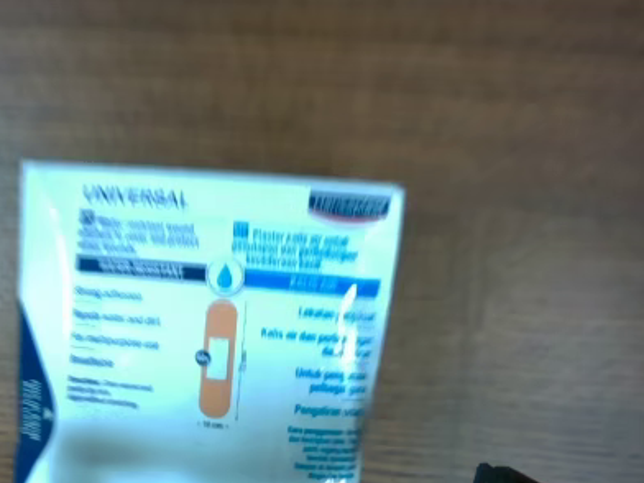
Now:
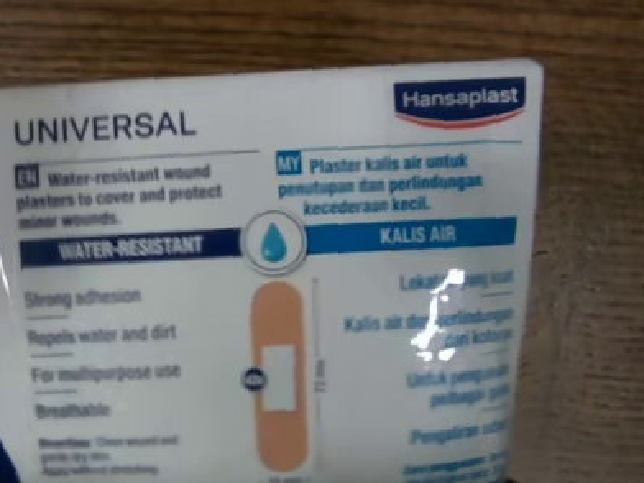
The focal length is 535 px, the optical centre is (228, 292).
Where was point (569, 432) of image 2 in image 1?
[479, 410]
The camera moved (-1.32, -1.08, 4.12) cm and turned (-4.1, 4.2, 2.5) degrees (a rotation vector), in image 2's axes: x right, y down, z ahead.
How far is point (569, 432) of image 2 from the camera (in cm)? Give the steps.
In image 1: (479, 410)
Lens distortion: small
Without the rotation = (479, 410) rotated by (4.1, -4.2, -2.5) degrees = (434, 358)
Disparity in x = 434 - 569 = -135 px
Pixels from centre = 434 - 228 = 206 px
Depth = (focal length * move right - pixels from centre * move ahead) / disparity = (535 * (-1.32) - 206 * 4.12) / (-135) = (-706.2 - 848.72) / (-135) = -1554.92 / (-135) = 11.5 cm
